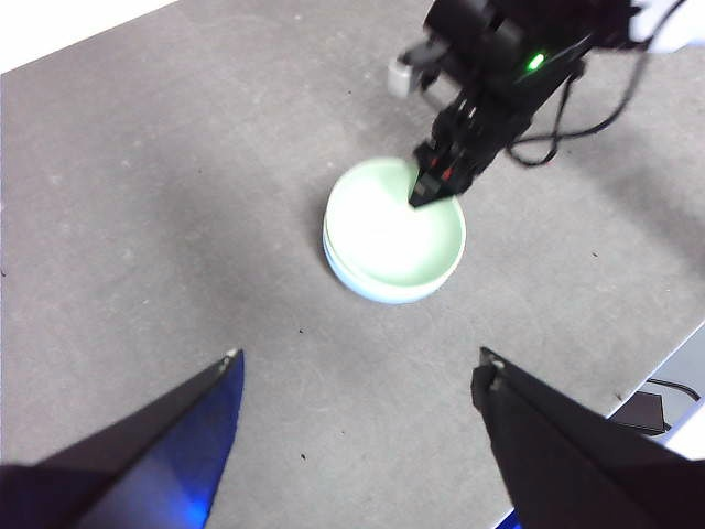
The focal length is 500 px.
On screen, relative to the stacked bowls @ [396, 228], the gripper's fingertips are lower.
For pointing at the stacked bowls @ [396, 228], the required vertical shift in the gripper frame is down.
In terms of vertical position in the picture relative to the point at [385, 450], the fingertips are further up.
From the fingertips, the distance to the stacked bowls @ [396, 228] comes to 382 mm.
